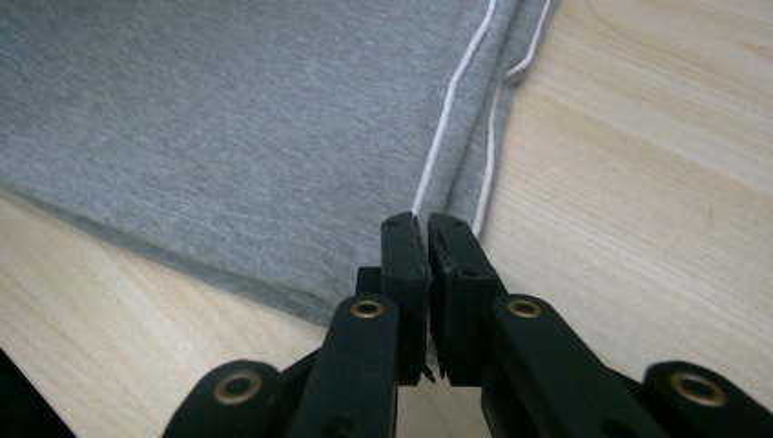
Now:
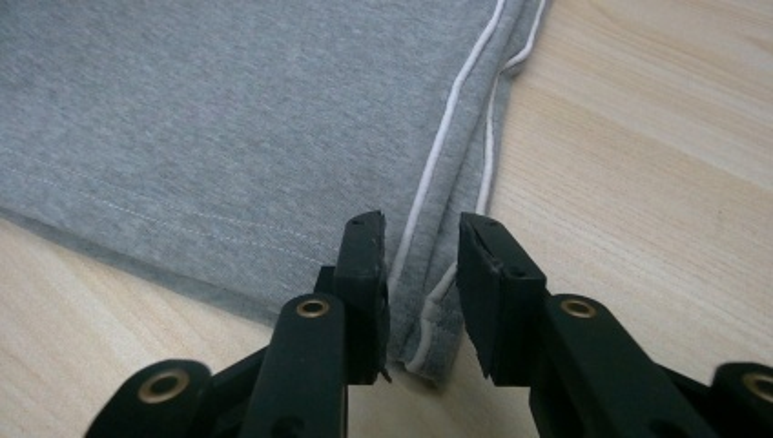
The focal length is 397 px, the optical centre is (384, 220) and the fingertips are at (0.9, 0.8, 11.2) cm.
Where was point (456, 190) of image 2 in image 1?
[458, 186]
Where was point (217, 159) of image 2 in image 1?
[242, 163]
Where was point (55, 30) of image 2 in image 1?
[98, 48]
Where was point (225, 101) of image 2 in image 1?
[249, 110]
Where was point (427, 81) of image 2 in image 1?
[434, 85]
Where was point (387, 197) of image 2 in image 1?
[395, 193]
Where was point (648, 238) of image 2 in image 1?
[641, 235]
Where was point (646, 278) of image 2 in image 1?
[638, 272]
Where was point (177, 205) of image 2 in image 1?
[208, 204]
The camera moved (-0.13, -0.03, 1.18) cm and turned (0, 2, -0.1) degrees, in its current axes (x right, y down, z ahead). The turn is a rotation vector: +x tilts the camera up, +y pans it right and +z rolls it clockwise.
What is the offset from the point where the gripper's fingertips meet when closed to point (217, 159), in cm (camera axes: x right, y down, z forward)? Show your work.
Same point in image 1: (242, 163)
Lens distortion: small
Corrected for the turn = (242, 163) rotated by (0, -2, 0.1) degrees = (226, 162)
Parallax in x = 226 − 217 = 9 px, too small to triangulate
Estimated depth ≈ 13.8 cm
Right of the camera = (x − centre x) × depth / focal length = (217 − 384) × 13.8 / 397 = -5.8 cm
Down from the camera = (y − centre y) × depth / focal length = (159 − 220) × 13.8 / 397 = -2.1 cm
Offset = (right, down, depth) − fingertips = (-5.8, -2.1, 13.8) − (0.9, 0.8, 11.2) = (-6.7, -2.9, 2.6) cm
If I closed now, would that point be between the fingertips? no
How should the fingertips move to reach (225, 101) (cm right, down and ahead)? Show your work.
Same point in image 1: (249, 110)
Lens distortion: small
Corrected for the turn = (249, 110) rotated by (0, -2, 0.1) degrees = (234, 108)
Parallax in x = 234 − 225 = 9 px, too small to triangulate
Estimated depth ≈ 15.0 cm
Right of the camera = (x − centre x) × depth / focal length = (225 − 384) × 15.0 / 397 = -6.0 cm
Down from the camera = (y − centre y) × depth / focal length = (101 − 220) × 15.0 / 397 = -4.5 cm
Offset = (right, down, depth) − fingertips = (-6.0, -4.5, 15.0) − (0.9, 0.8, 11.2) = (-6.9, -5.3, 3.8) cm
If I closed now, would that point be between the fingertips? no
